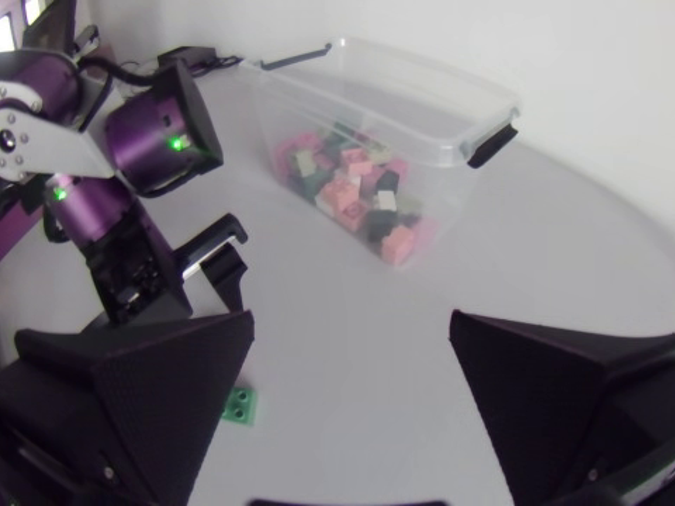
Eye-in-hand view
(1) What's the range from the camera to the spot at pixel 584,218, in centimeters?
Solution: Roughly 40.7 centimeters
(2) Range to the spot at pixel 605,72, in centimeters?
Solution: Roughly 33.8 centimeters
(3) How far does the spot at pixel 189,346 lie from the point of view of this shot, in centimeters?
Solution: Roughly 6.5 centimeters
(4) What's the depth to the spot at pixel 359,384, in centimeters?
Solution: Roughly 26.8 centimeters
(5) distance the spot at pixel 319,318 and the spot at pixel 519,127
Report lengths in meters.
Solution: Roughly 0.536 meters
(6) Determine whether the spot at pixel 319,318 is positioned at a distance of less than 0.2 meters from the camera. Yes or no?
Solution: No
